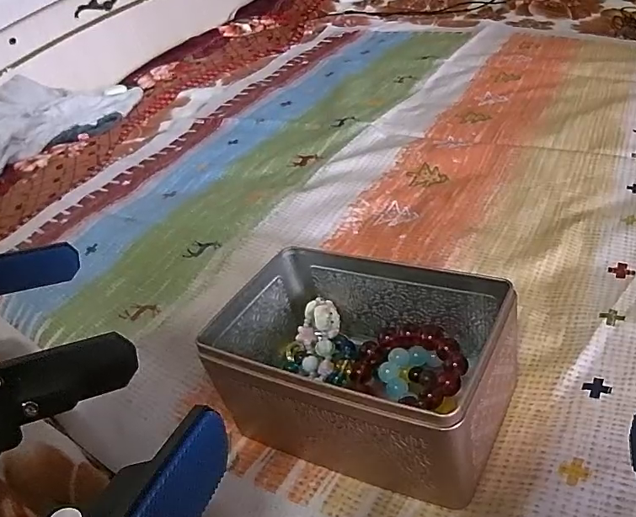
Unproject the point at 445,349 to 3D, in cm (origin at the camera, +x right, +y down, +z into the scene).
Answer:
(6.9, 5.0, 27.3)

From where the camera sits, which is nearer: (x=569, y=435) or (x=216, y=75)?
(x=569, y=435)

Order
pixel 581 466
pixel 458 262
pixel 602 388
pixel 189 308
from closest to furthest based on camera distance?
pixel 581 466
pixel 602 388
pixel 458 262
pixel 189 308

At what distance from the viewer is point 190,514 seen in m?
0.095

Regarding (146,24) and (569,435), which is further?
(146,24)

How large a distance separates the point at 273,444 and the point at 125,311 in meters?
0.201

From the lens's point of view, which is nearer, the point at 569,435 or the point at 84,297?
the point at 569,435

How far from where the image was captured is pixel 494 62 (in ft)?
2.255

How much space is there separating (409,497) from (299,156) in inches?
16.00

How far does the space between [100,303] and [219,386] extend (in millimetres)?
215

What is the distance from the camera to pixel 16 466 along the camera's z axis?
0.755 ft

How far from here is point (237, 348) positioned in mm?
280

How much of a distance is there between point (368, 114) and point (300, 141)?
0.093m

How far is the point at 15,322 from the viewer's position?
17.22 inches

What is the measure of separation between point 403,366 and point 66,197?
54.0 centimetres

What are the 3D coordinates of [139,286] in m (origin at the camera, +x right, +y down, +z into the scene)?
(-0.157, 0.023, 0.434)

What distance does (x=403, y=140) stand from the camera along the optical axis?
0.545m

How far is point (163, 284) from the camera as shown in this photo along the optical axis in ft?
1.412

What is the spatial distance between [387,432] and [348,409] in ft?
0.062

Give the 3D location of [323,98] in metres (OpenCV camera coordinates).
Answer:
(0.002, -0.221, 0.697)

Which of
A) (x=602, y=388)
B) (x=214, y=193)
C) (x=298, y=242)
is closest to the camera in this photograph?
(x=602, y=388)

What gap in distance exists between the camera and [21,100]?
83.8 centimetres

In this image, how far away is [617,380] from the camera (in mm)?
243
